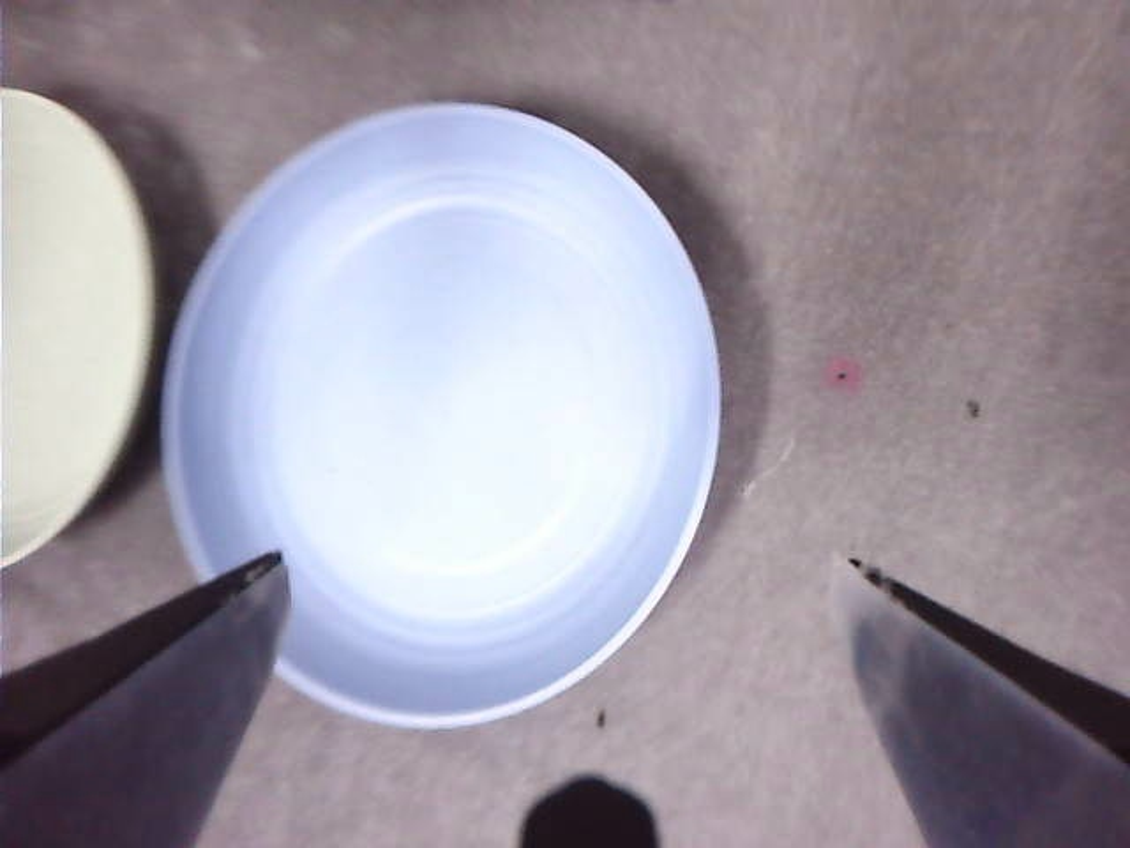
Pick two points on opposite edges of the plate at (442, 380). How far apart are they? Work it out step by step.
Real size ~ 20.0 cm
Edges: (259, 189), (629, 632)
Apparent size = sqrt((629 - 259)**2 + (632 - 189)**2) = 577 px
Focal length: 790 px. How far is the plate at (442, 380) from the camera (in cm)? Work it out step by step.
Depth = focal length * real size / apparent size = 790 * 20.0 / 577 = 27.4 cm
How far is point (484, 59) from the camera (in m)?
0.290
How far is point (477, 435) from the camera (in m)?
0.281
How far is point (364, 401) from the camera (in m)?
0.296
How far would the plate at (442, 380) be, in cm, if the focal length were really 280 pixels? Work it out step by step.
Depth = focal length * real size / apparent size = 280 * 20.0 / 577 = 9.7 cm
